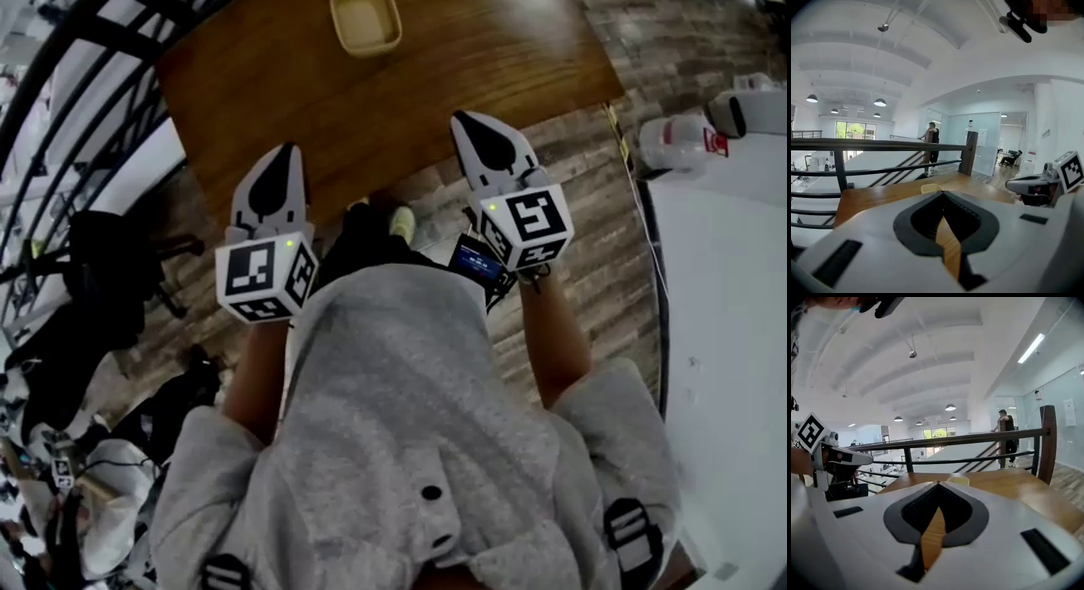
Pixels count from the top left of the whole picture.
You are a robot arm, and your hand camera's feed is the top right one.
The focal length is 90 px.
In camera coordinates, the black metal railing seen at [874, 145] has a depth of 1.7 ft.
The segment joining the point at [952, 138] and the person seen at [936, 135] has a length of 5.8 ft.
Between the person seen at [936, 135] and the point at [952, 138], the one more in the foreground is the person seen at [936, 135].
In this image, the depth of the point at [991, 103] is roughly 8.8 ft.
